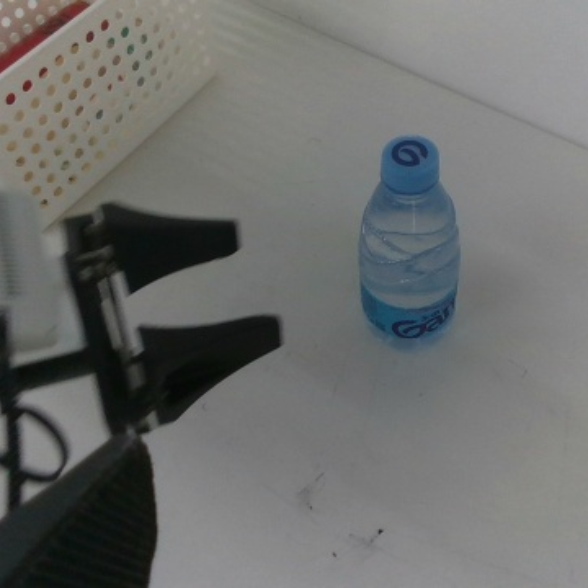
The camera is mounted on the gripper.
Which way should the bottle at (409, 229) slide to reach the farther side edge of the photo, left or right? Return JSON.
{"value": "left"}
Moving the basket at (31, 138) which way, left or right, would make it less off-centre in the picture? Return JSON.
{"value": "right"}
